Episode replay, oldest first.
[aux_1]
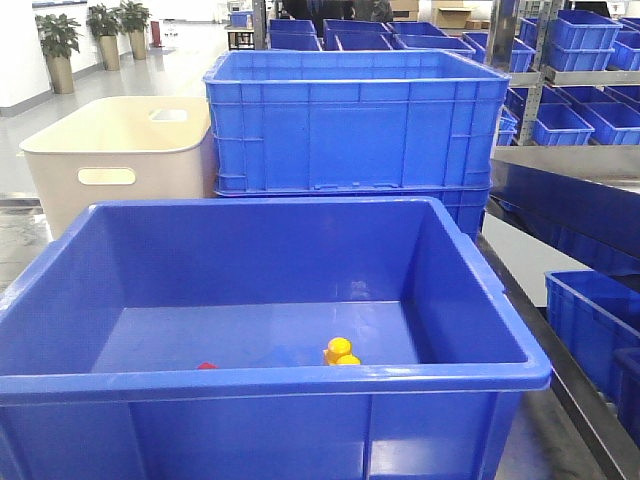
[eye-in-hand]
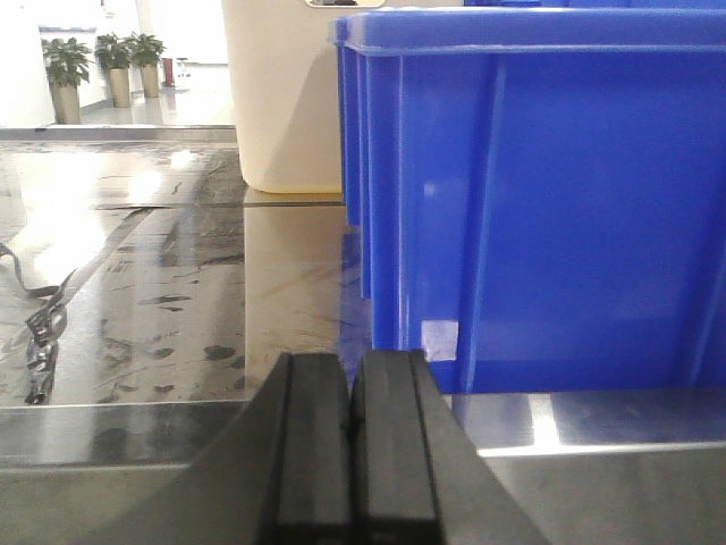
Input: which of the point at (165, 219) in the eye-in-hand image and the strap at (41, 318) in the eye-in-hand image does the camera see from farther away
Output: point at (165, 219) in the eye-in-hand image
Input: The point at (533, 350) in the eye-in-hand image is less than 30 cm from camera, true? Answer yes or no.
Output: yes
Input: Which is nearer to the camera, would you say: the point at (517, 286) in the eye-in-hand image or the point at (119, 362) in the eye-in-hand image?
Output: point at (517, 286) in the eye-in-hand image
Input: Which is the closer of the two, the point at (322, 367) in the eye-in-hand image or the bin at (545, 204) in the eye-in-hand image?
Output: point at (322, 367) in the eye-in-hand image
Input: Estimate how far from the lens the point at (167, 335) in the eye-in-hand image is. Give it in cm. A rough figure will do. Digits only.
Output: 31
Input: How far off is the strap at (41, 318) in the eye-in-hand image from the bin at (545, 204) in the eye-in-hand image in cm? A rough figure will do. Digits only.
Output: 29
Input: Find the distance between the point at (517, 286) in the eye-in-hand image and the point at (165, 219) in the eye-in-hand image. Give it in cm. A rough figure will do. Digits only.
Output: 36
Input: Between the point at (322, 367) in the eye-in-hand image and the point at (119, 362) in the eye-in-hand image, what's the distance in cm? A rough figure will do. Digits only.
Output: 22
